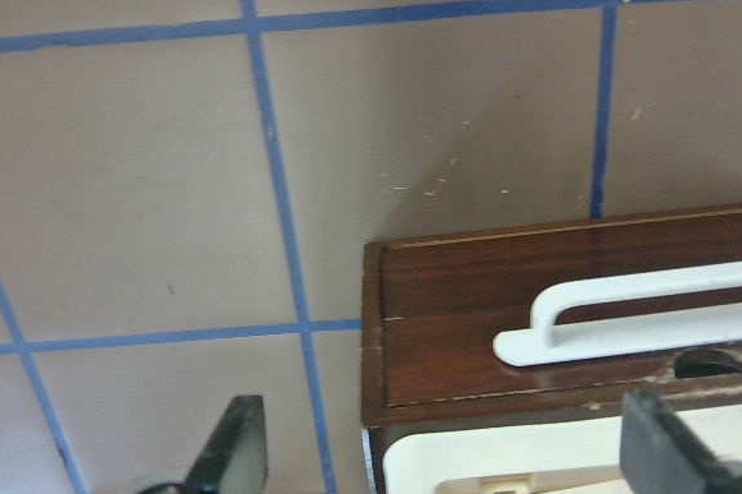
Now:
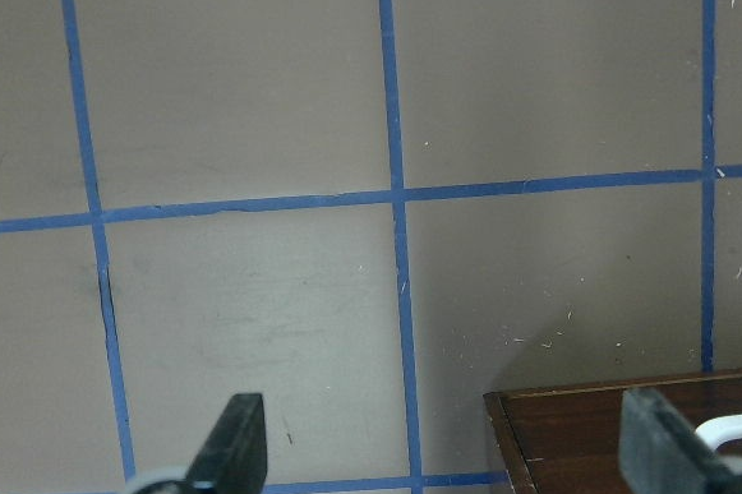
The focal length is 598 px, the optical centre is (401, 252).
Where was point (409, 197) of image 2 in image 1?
[263, 27]
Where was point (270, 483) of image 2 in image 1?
[156, 331]
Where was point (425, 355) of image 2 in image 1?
[301, 205]
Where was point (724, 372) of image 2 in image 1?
[613, 218]
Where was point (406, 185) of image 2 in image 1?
[259, 12]
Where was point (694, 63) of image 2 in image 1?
out of view
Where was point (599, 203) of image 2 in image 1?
[487, 34]
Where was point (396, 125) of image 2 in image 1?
out of view
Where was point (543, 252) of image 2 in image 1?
[424, 91]
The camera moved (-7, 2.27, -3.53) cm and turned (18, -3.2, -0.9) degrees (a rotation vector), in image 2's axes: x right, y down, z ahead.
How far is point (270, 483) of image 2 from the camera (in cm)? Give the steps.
Same point in image 1: (156, 331)
Lens distortion: small
With the camera's turn undone = (156, 331) rotated by (-18, 3.2, 0.9) degrees = (170, 529)
Disparity in x = 170 - 270 = -100 px
Pixels from centre = 170 - 401 = -231 px
Depth = (focal length × move right - pixels from centre × move ahead) / disparity = (598 × (-7) - (-231) × (-3.53)) / (-100) = (-4186 - 815.43) / (-100) = -5001.43 / (-100) = 50.0 cm
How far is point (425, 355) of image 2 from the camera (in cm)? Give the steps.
Same point in image 1: (301, 205)
Lens distortion: small
With the camera's turn undone = (301, 205) rotated by (-18, 3.2, 0.9) degrees = (333, 394)
Disparity in x = 333 - 425 = -92 px
Pixels from centre = 333 - 401 = -68 px
Depth = (focal length × move right - pixels from centre × move ahead) / disparity = (598 × (-7) - (-68) × (-3.53)) / (-92) = (-4186 - 240.04) / (-92) = -4426.04 / (-92) = 48.1 cm
